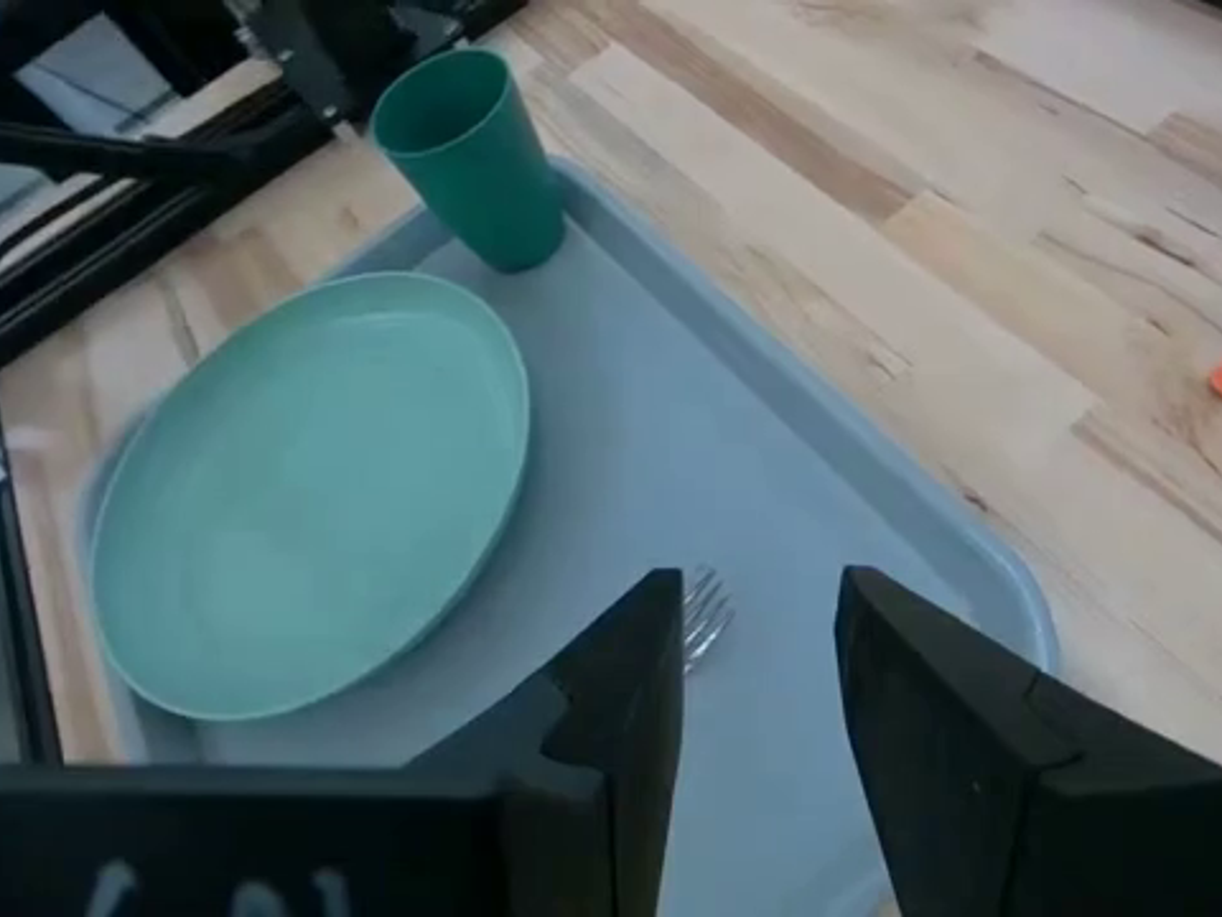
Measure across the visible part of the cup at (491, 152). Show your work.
Real size: about 6.9 cm
Opposite edges: (427, 204), (531, 122)
Size in pixels = sqrt((531 - 427)^2 + (204 - 122)^2) = 132 px
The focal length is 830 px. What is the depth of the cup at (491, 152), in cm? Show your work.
Distance from the camera = focal length * real size / size in pixels = 830 * 6.9 / 132 = 43.4 cm
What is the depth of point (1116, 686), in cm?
30.4
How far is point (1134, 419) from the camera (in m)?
0.350
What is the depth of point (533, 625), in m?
0.377
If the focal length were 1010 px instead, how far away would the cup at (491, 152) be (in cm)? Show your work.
Distance from the camera = focal length * real size / size in pixels = 1010 * 6.9 / 132 = 52.8 cm
